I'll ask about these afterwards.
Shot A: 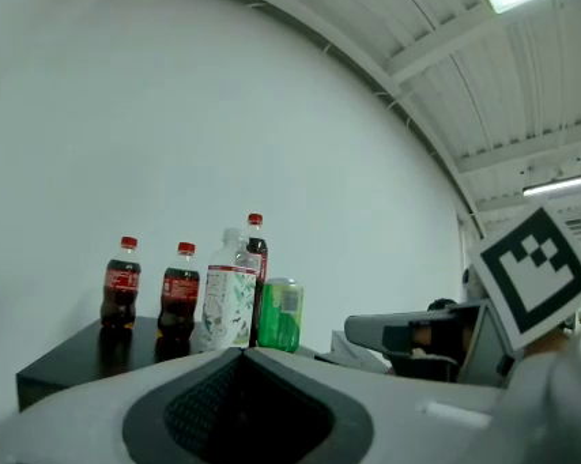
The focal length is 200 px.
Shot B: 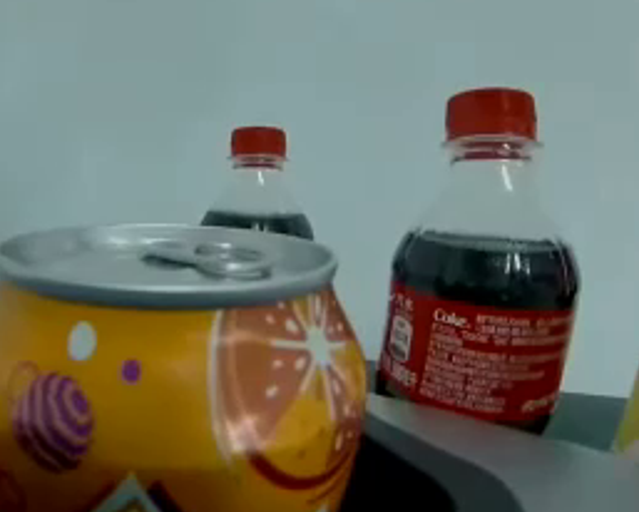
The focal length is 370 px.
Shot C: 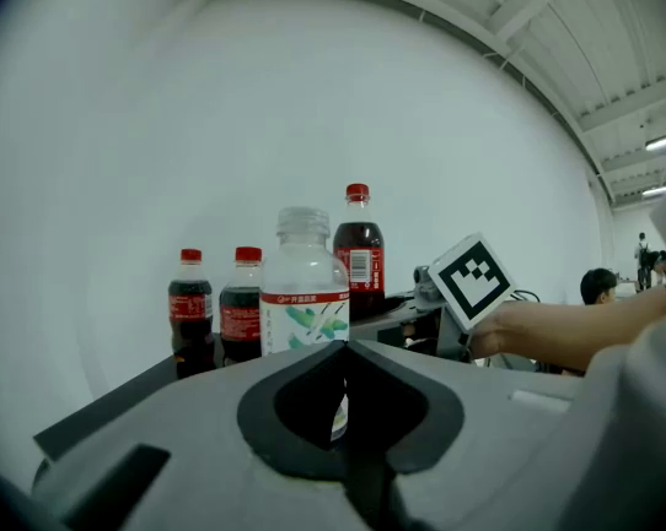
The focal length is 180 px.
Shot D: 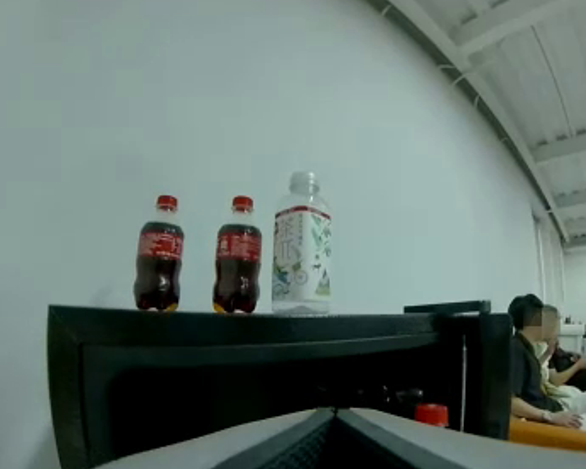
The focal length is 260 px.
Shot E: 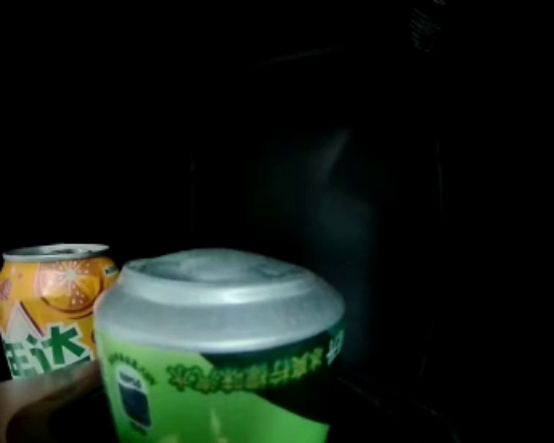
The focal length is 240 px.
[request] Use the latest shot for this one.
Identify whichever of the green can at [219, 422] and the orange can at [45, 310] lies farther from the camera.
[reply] The orange can, I'd say.
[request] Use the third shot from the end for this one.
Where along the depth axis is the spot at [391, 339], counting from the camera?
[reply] It's 16.2 centimetres away.
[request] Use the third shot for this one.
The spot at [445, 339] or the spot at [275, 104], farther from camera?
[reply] I think the spot at [275, 104].
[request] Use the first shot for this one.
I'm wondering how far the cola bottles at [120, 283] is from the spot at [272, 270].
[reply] Straight line: 48.3 centimetres.
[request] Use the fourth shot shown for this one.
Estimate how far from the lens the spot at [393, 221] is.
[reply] I'd say 90.2 centimetres.
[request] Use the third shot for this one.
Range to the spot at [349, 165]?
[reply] About 45.0 centimetres from the camera.
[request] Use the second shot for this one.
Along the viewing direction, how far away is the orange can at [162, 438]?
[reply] 5.8 centimetres.
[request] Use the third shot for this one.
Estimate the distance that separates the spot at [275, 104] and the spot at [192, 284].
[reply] Approximately 52.6 centimetres.
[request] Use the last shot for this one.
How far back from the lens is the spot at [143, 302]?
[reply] It's 5.4 centimetres away.
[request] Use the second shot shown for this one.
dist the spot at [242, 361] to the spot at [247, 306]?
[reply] Close to 1.0 centimetres.
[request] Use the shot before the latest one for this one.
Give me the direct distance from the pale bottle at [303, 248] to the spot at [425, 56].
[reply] Roughly 194.9 centimetres in a straight line.
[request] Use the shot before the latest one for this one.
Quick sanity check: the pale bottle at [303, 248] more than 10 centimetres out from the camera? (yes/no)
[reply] Yes.
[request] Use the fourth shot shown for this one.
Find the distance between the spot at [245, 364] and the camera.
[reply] It's 15.1 centimetres away.
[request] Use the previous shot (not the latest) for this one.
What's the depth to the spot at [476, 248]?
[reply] 125.2 centimetres, roughly.
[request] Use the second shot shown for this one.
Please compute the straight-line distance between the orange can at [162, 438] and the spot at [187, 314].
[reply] The distance is about 2.2 centimetres.
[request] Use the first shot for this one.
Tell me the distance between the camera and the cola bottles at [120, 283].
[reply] That's 24.6 centimetres.
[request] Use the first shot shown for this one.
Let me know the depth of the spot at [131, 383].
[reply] Approximately 5.0 centimetres.
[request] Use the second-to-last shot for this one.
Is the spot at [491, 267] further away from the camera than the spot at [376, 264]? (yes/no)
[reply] Yes.
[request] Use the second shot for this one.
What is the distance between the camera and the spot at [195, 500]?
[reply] Its depth is about 6.2 centimetres.
